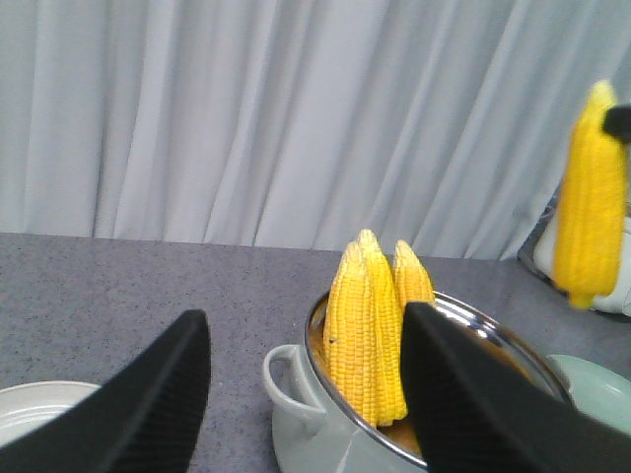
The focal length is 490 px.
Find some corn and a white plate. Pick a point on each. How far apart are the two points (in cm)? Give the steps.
Corn: at (349, 322), depth: about 41.9 cm
White plate: at (32, 404), depth: about 42.5 cm
Gap in the image plane: about 28.2 cm
Depth gap = 42.5 - 41.9 = 0.6 cm
Straight-line distance = sqrt(gap in the image plane^2 + depth gap^2) = sqrt(28.2^2 + 0.6^2) = 28.2 cm
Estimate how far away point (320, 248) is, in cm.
87.1
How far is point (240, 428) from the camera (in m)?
0.483
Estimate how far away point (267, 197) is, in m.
0.788
